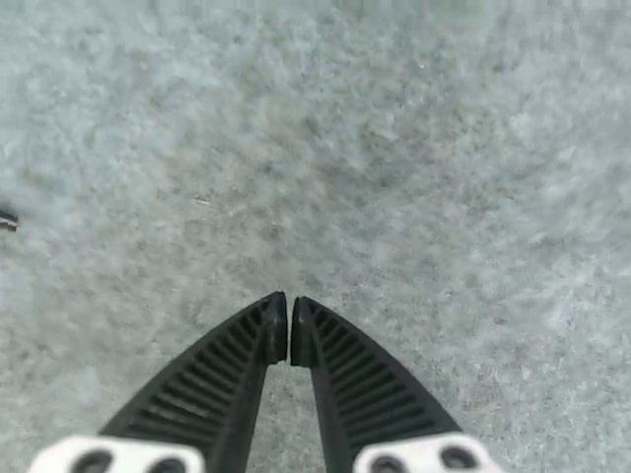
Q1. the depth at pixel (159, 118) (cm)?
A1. The range from the camera to pixel (159, 118) is 14.2 centimeters.

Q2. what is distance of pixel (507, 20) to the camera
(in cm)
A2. The range from the camera to pixel (507, 20) is 14.5 centimeters.

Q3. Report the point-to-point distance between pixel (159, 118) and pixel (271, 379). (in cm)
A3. The actual distance between pixel (159, 118) and pixel (271, 379) is close to 9.2 centimeters.

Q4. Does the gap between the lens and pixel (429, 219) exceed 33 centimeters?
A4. No.

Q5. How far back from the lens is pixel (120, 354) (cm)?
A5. The distance from the camera to pixel (120, 354) is 14.5 centimeters.

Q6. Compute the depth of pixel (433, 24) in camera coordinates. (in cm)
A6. From the viewpoint of this photo, pixel (433, 24) is 14.4 centimeters away.

